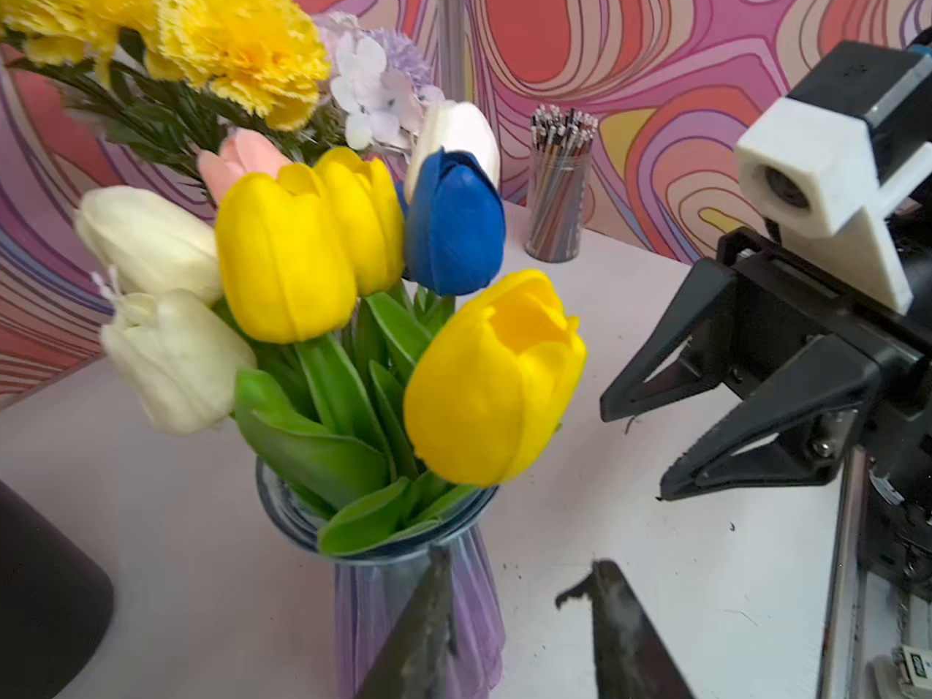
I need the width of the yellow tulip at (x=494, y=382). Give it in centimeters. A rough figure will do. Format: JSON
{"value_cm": 3}

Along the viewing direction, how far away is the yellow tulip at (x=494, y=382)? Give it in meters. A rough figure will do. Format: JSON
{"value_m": 0.09}

